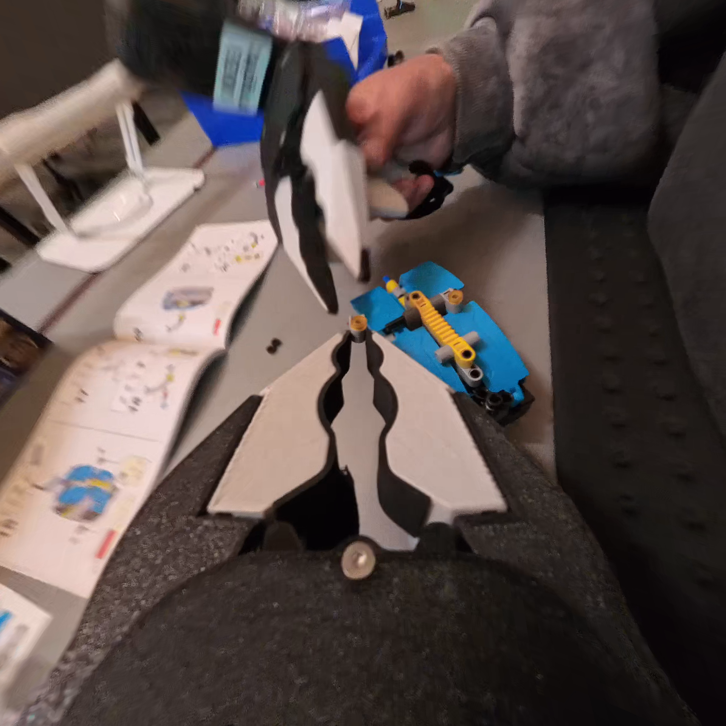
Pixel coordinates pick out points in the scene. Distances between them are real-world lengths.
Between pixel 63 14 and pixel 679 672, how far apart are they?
661 millimetres

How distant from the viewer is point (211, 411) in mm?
241

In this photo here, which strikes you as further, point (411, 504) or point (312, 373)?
point (312, 373)

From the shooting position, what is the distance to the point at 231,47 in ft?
0.555

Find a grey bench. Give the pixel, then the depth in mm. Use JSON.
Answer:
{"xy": [491, 243], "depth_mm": 280}

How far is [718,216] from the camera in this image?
156mm

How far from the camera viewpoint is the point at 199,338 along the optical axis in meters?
0.277

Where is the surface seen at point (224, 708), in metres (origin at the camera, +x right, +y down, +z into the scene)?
(-0.017, 0.043, 0.038)

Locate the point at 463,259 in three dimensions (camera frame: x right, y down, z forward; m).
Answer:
(0.091, -0.094, 0.276)

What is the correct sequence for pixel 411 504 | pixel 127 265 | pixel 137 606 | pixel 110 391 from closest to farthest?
1. pixel 137 606
2. pixel 411 504
3. pixel 110 391
4. pixel 127 265

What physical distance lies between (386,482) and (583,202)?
30.4 centimetres

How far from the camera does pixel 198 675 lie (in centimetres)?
4.0

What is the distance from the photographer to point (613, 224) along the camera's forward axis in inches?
9.32

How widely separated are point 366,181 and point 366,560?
18.2cm

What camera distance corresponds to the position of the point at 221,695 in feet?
0.126

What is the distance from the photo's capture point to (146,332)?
292 millimetres

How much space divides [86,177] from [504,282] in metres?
3.147

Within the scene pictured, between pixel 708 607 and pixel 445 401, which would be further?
pixel 708 607
